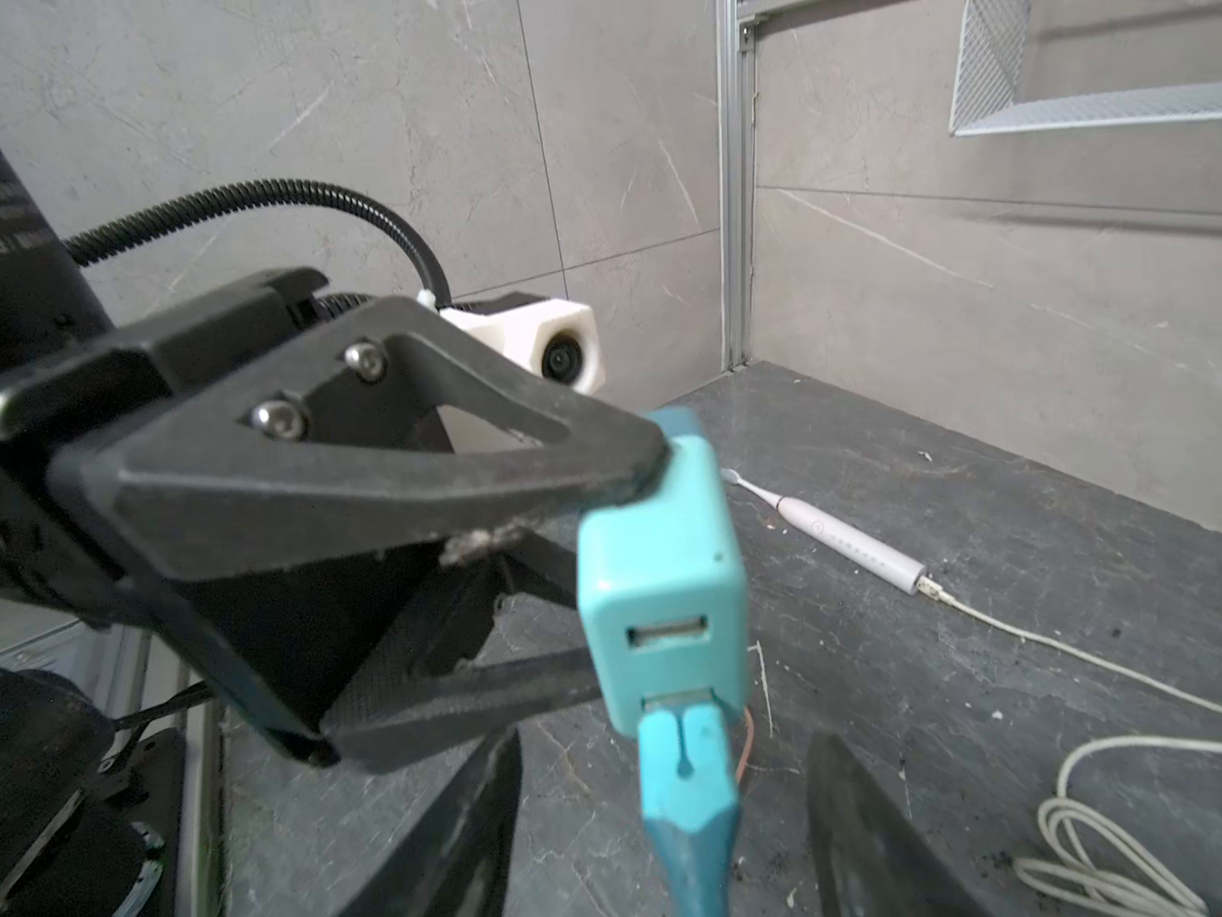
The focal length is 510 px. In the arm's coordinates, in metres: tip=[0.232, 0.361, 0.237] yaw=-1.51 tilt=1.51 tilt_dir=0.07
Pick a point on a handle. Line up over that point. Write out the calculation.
Handle: pixel (897, 568)
Going straight down, the gripper lands at: (673, 752)
Error right in the picture: about 0.163 m
Error up in the picture: about 0.253 m
Picture right, in the arm's axes = (cos(yaw), sin(yaw)) = (cos(-1.51), sin(-1.51)) = (0.061, -0.998)
Picture up, in the arm's axes = (-sin(yaw), cos(yaw)) = (0.998, 0.061)
Move = error right * picture right + error up * picture up = 0.163 * (0.061, -0.998) + 0.253 * (0.998, 0.061) = (0.262, -0.147) m
Goal = tip + move = (0.232, 0.361) + (0.262, -0.147) = (0.494, 0.214) m
Length of the move = sqrt(0.262^2 + (-0.147)^2) = 0.300 m
Lined up before the move (within 0.02 m)? 0.300 >= 0.02, so no
